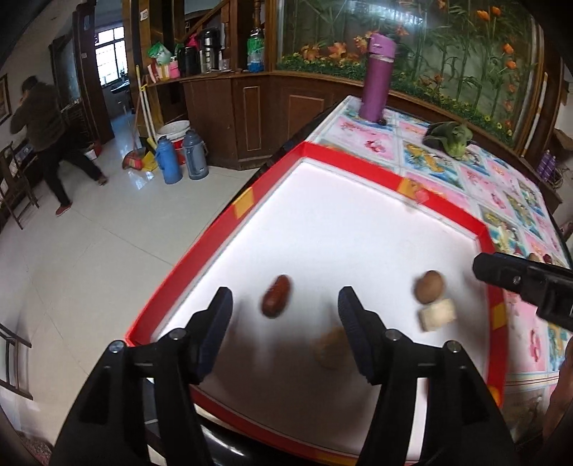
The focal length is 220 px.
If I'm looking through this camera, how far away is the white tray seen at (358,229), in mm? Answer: 192mm
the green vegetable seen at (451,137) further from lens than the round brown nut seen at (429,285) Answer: yes
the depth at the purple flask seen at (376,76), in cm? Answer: 35.7cm
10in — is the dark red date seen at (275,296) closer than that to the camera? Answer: yes
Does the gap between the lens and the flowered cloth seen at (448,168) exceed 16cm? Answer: yes
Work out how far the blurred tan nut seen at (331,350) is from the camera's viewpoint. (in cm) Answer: 11.0cm
